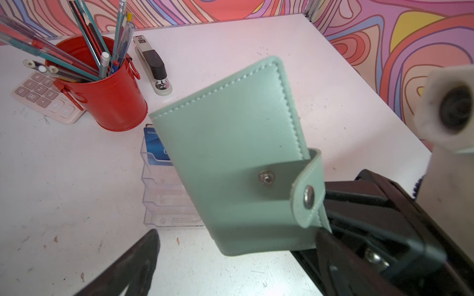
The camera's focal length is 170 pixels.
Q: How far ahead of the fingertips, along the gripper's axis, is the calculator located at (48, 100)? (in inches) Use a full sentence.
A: In the pointing direction, the distance still to close between the jaws and the calculator located at (48, 100) is 9.5 inches.
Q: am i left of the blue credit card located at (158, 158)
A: no
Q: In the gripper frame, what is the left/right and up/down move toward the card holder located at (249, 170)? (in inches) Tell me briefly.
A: You'd move 0.3 inches right and 1.4 inches up.
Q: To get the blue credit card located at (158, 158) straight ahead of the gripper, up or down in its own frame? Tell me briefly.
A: The gripper should go down.
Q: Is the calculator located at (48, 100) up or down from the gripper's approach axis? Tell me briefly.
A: You'd move up.
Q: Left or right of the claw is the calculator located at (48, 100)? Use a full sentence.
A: To bring the tool in line with the calculator located at (48, 100), nudge it left.
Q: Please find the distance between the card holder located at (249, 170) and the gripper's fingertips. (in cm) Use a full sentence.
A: The card holder located at (249, 170) sits 3.9 centimeters from the gripper's fingertips.
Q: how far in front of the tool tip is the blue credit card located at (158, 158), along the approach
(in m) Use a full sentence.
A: The forward distance from the fingertips along the tool axis to the blue credit card located at (158, 158) is 0.135 meters.
